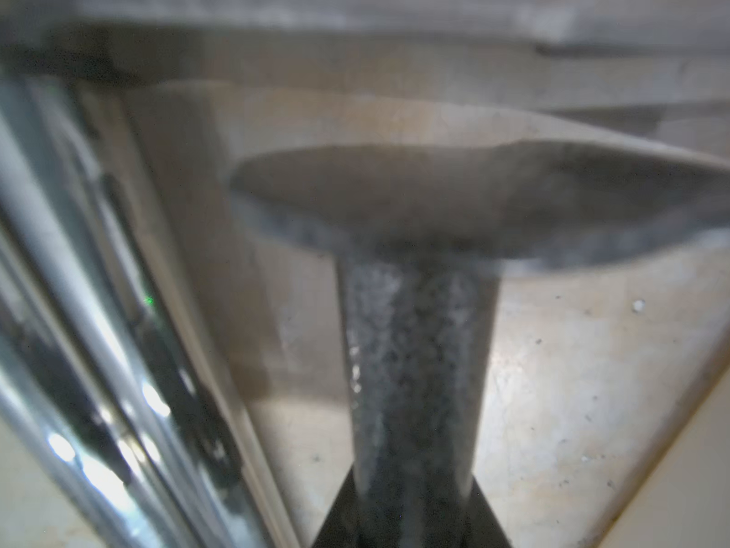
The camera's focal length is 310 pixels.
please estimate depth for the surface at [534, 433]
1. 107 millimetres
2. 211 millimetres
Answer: 1. 107 millimetres
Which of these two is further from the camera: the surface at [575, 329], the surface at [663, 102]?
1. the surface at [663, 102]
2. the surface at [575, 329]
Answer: 2. the surface at [575, 329]
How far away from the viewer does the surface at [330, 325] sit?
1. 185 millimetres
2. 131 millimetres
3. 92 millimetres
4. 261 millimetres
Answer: 3. 92 millimetres
